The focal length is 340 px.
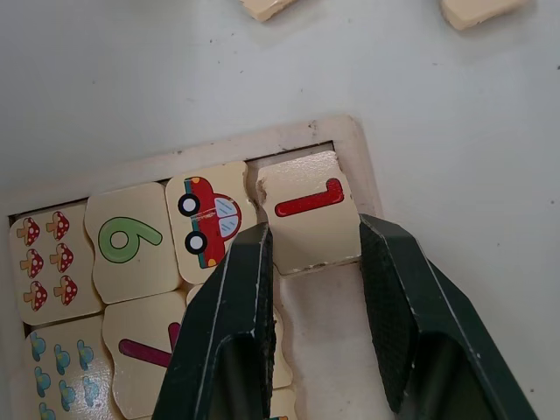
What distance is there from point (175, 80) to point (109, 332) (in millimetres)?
87

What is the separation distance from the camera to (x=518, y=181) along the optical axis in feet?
0.36

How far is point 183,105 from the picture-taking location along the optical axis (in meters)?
0.12

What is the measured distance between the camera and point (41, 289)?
0.11m

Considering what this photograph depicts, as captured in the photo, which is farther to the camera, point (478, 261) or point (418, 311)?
point (478, 261)

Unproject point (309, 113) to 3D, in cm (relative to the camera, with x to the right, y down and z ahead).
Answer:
(1.0, -3.2, 11.5)

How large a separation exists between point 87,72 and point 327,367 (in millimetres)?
129

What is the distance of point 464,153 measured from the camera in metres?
0.11

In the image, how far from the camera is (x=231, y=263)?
0.08 m

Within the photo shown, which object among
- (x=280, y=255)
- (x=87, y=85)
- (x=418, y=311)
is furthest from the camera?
(x=87, y=85)

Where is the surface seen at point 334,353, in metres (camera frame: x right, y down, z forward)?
(0.017, 0.044, 0.105)

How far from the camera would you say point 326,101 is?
0.12 meters

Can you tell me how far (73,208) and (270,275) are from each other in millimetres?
75

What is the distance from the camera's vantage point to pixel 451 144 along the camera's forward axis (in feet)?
0.36

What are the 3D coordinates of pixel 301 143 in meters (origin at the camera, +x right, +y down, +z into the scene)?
(0.007, -0.021, 0.112)

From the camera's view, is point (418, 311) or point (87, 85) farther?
point (87, 85)

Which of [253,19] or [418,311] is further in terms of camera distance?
[253,19]

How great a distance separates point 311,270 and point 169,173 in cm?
5.6

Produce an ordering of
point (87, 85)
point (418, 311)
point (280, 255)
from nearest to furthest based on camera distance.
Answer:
point (418, 311)
point (280, 255)
point (87, 85)

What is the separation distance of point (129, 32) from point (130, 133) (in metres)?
0.04

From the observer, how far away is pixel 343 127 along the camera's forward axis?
112mm

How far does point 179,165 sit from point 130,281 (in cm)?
4.1

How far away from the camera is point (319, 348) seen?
0.10 m
